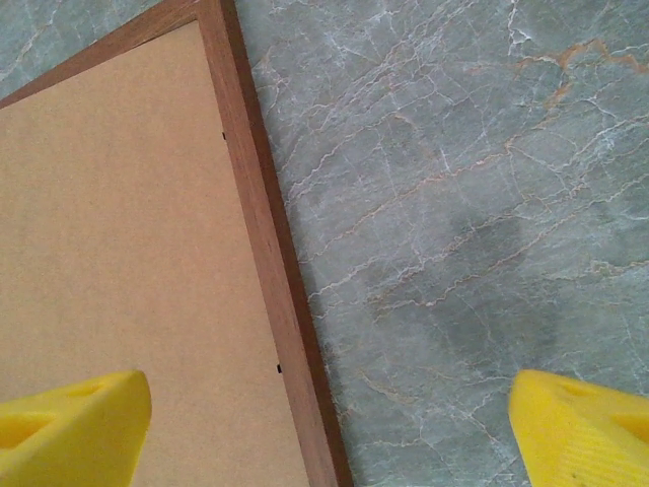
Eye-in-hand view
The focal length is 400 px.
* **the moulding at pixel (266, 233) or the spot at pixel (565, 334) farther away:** The moulding at pixel (266, 233)
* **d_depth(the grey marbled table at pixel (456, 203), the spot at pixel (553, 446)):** 9 cm
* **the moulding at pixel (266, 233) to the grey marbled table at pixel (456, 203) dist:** 9 cm
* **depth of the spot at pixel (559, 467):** 8 cm
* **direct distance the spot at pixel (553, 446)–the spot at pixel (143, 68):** 25 cm
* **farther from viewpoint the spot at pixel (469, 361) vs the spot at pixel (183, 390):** The spot at pixel (183, 390)
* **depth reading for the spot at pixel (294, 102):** 20 cm
